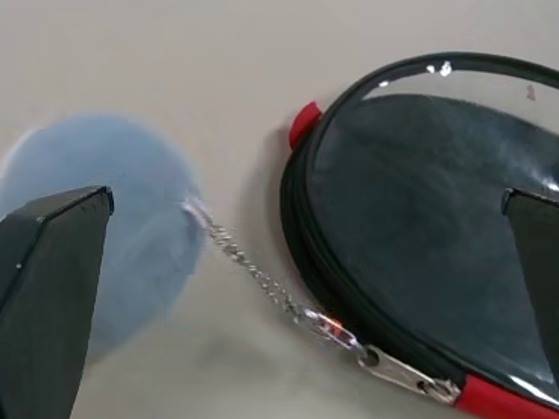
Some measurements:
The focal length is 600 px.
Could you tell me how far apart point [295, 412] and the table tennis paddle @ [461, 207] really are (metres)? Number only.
0.119
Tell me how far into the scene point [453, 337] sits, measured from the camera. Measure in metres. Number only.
0.218
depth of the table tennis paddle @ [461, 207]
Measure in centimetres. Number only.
26.5
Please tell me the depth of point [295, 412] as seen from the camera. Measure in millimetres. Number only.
201
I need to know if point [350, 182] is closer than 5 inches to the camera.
no
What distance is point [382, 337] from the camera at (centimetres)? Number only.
21.5
